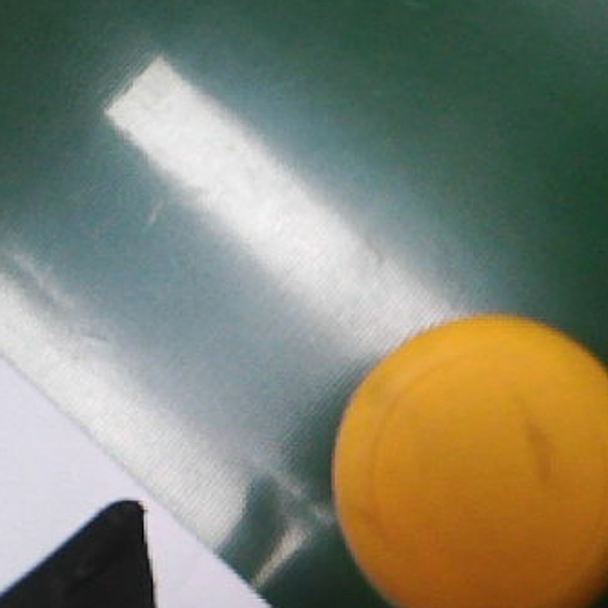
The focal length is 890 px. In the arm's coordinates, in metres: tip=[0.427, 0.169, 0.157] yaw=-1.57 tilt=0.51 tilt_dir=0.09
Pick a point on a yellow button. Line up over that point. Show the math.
Yellow button: pixel (492, 466)
Going straight down, the gripper lands at: (417, 565)
Offset right in the image: about 0.010 m
Offset up in the image: about 0.013 m
Image right, in the arm's axes = (cos(yaw), sin(yaw)) = (cos(-1.57), sin(-1.57)) = (0.001, -1.000)
Image up, in the arm's axes = (-sin(yaw), cos(yaw)) = (1.000, 0.001)
Move = offset right * image right + offset up * image up = 0.010 * (0.001, -1.000) + 0.013 * (1.000, 0.001) = (0.013, -0.010) m
Target = tip + move = (0.427, 0.169) + (0.013, -0.010) = (0.440, 0.159) m
Length of the move = sqrt(0.013^2 + (-0.010)^2) = 0.016 m
Lined up before moving (within 0.02 m)? 0.016 < 0.02, so yes
